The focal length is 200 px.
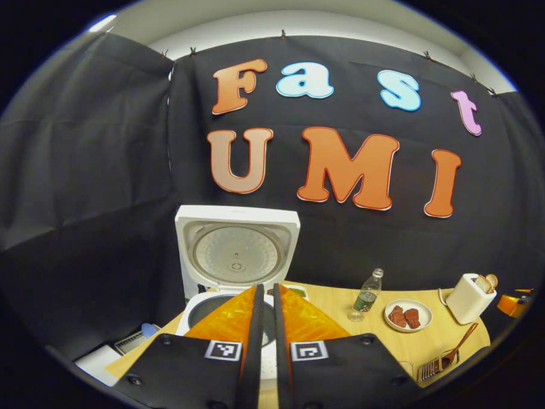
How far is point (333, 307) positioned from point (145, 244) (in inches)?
34.95

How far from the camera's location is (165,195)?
90.2cm

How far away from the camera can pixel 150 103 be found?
2.411 ft

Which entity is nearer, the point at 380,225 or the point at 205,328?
the point at 205,328

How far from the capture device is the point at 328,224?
73.2 cm

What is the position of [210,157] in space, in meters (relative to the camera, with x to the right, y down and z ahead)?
(-0.308, -0.269, 0.911)

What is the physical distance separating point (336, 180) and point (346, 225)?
0.20 metres

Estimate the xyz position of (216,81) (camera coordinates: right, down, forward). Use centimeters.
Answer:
(-28.8, -74.8, 80.1)

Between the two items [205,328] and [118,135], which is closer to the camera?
[205,328]

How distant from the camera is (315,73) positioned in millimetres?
629

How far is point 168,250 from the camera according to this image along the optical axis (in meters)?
0.96

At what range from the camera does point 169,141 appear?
0.91 meters

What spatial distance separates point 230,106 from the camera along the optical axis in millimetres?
798

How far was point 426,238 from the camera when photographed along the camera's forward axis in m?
0.56

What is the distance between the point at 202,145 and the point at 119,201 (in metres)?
0.52

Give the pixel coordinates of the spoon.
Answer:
(460, 344)

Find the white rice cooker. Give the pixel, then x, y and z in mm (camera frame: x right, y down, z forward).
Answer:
(202,312), at (-183, 322, 410)

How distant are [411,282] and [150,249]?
1.23m
